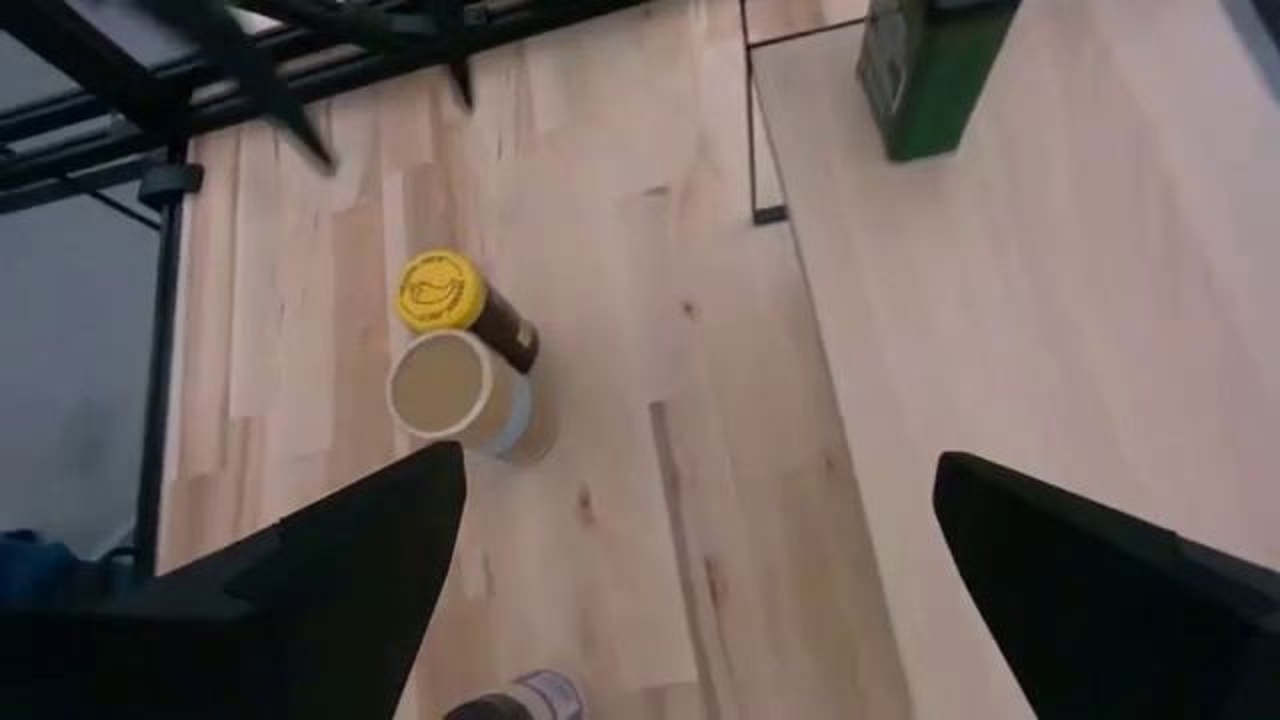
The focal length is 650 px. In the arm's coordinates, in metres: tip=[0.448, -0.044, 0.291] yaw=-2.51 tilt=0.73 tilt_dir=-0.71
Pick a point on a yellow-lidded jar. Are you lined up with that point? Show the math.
Yellow-lidded jar: at (447, 297)
Going straight down, the gripper lands at: (761, 568)
Gap right in the image ≈ -0.153 m
Gap up in the image ≈ 0.134 m
Image right, in the arm's axes = (cos(yaw), sin(yaw)) = (cos(-2.51), sin(-2.51)) = (-0.807, -0.590)
Image up, in the arm's axes = (-sin(yaw), cos(yaw)) = (0.590, -0.807)
Move = gap right · image right + gap up · image up = -0.153 · (-0.807, -0.590) + 0.134 · (0.590, -0.807) = (0.203, -0.018) m
Goal = tip + move = (0.448, -0.044) + (0.203, -0.018) = (0.651, -0.062) m
Length of the move = √(0.203² + (-0.018)²) = 0.204 m
Lined up (within 0.02 m)? 0.204 ≥ 0.02, so no
